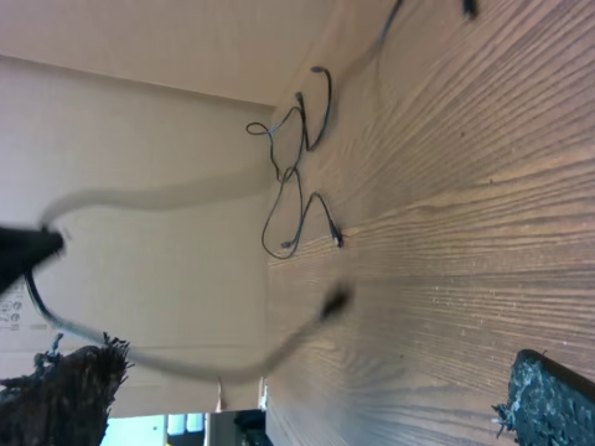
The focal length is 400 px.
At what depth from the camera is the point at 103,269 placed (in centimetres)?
90.5

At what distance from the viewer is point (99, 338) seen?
875 mm

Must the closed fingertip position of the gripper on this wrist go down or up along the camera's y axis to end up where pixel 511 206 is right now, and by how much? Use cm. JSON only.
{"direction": "up", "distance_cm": 4.6}

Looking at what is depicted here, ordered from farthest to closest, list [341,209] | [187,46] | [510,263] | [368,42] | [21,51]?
[21,51], [187,46], [341,209], [368,42], [510,263]

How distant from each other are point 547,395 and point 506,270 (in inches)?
8.92

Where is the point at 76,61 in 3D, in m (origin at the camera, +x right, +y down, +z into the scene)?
(-0.467, -0.342, 0.867)

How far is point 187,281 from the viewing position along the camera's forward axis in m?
0.95

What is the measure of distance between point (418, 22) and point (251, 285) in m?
0.73

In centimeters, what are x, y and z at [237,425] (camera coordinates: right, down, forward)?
(-44.9, 152.3, 304.7)

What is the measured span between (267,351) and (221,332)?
11.9 cm

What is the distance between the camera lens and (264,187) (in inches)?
41.34

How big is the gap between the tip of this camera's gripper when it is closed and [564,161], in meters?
0.23

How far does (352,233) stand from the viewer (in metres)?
0.54

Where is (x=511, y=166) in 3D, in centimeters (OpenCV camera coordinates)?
(15.4, -4.1, 28.1)

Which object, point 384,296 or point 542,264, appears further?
point 384,296

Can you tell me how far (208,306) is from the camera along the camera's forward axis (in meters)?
0.96

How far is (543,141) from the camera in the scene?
0.840ft

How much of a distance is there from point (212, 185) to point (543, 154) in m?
0.84

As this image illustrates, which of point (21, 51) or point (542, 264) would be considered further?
point (21, 51)

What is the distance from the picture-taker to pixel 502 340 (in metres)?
0.28

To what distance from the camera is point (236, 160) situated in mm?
1043

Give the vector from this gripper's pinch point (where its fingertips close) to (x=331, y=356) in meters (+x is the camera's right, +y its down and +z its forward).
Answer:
(0.046, 0.160, 0.493)

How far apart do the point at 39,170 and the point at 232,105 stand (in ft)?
1.54

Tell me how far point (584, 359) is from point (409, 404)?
20.3 cm

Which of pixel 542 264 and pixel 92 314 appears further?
pixel 92 314

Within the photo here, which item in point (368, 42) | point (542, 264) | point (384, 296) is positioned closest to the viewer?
point (542, 264)

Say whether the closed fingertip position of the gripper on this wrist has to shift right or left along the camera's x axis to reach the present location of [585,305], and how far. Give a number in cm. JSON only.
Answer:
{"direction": "right", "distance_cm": 16.2}
